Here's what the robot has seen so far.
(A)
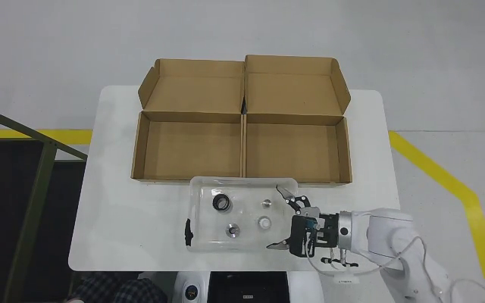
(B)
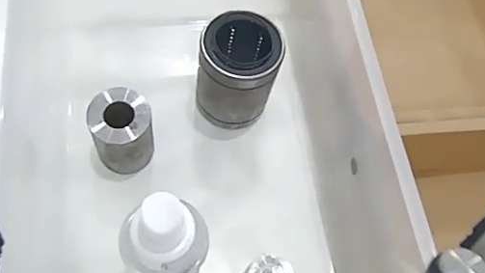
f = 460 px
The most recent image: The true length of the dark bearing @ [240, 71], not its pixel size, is 8.1 cm.
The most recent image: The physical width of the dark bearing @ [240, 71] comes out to 4.7 cm.
